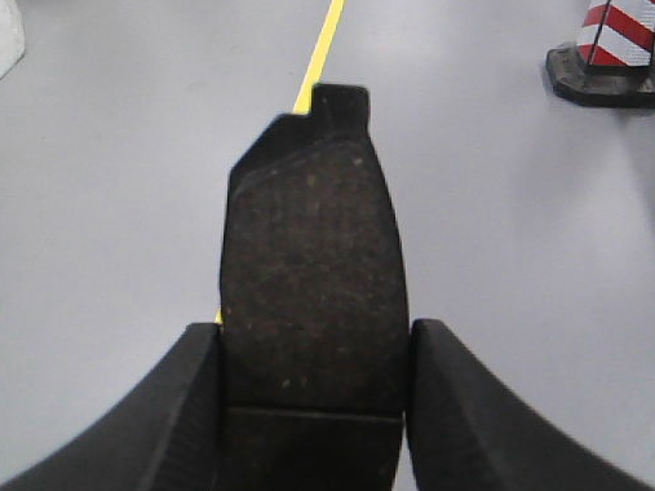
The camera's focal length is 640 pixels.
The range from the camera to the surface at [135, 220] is 1.71 metres.
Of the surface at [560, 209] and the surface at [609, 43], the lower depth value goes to the surface at [560, 209].
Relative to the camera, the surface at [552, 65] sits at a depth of 2.20 metres.
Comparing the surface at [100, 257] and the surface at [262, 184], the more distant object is the surface at [100, 257].
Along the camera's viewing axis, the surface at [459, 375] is 0.10 metres out.
